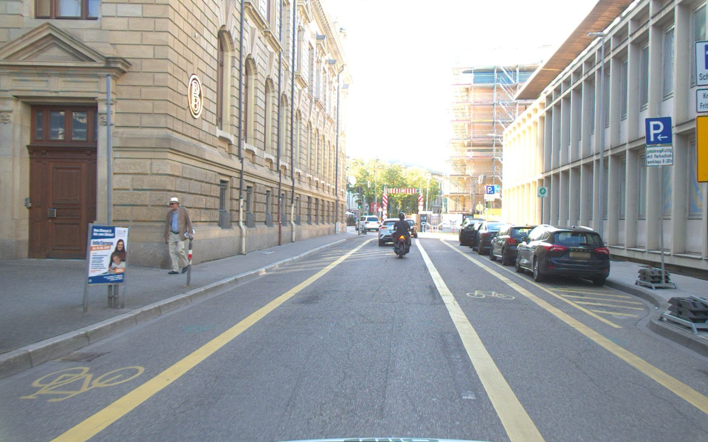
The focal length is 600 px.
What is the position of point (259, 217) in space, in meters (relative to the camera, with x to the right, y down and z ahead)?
(-4.31, 0.01, 25.57)

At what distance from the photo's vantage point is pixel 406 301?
10.8m

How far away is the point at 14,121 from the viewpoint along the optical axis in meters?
15.4

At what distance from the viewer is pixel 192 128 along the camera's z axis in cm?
1733

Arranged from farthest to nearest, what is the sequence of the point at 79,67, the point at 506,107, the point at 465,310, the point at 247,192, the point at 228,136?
the point at 506,107 → the point at 247,192 → the point at 228,136 → the point at 79,67 → the point at 465,310

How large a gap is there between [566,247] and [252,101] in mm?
15081

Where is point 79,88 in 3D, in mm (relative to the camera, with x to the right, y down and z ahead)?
(-7184, -3155, 15281)

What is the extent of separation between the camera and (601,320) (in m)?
9.71

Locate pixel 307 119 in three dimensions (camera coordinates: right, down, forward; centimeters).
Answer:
(-337, -607, 3859)

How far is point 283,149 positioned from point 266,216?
592 centimetres

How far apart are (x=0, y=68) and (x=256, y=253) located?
33.0ft

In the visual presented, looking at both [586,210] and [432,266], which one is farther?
[586,210]

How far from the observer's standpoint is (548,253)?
598 inches

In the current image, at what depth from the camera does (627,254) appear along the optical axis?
2165 centimetres

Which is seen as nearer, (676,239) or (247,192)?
(676,239)

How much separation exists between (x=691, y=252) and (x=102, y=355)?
54.5 feet

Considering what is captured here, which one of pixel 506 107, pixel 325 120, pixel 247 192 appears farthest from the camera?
pixel 506 107

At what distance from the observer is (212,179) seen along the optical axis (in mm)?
19084

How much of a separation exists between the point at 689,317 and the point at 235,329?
6.51 m

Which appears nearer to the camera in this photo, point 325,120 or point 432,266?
point 432,266

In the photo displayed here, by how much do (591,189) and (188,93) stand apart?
61.5ft

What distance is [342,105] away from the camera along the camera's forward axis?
5709 centimetres

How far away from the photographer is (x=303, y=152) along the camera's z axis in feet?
123
